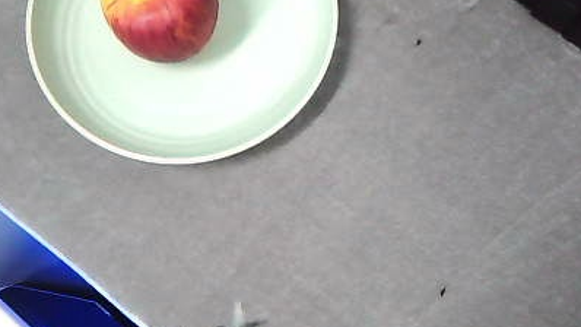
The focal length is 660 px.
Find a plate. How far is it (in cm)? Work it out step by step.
Position in the image: (206, 107)
Edge pixels: (27, 21), (336, 21)
Size in the image = 336 - 27 = 309 px
Physical size ≈ 19.7 cm
Depth = focal length · physical size / size in the image = 660 · 19.7 / 309 = 42.1 cm
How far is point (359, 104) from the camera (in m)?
0.43
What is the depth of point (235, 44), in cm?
43.6
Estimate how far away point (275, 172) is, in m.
0.42
